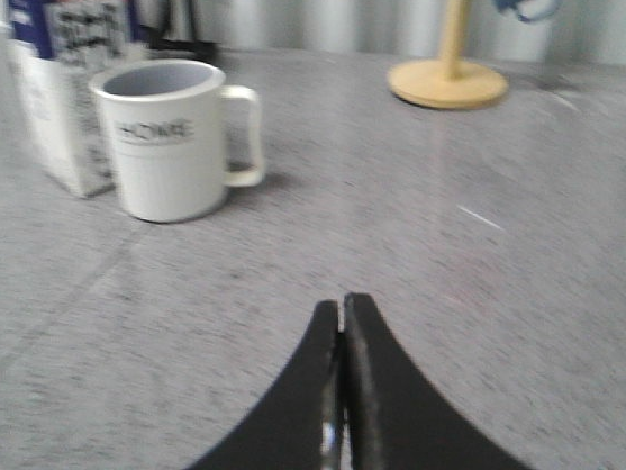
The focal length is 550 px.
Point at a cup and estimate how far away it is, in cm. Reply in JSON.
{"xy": [160, 105], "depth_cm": 34.6}
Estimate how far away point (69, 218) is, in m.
0.404
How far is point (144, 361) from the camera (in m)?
0.286
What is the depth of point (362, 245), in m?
0.369
